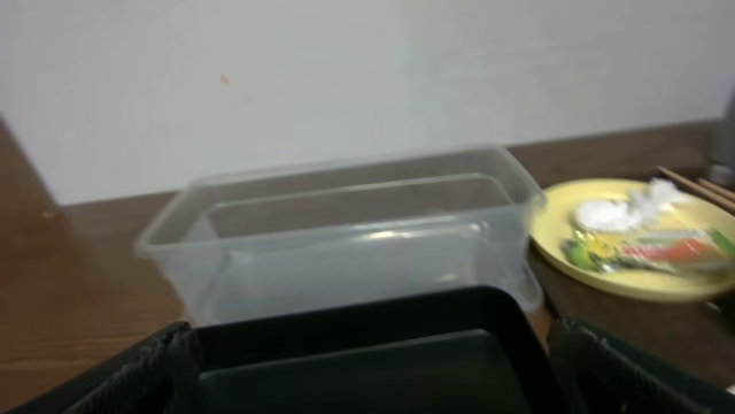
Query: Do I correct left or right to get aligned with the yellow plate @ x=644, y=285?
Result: right
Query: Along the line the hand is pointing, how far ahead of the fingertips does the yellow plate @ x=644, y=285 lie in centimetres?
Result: 18.2 cm
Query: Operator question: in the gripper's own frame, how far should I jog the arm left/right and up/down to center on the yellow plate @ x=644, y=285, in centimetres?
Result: 23.3 cm right / 12.5 cm down
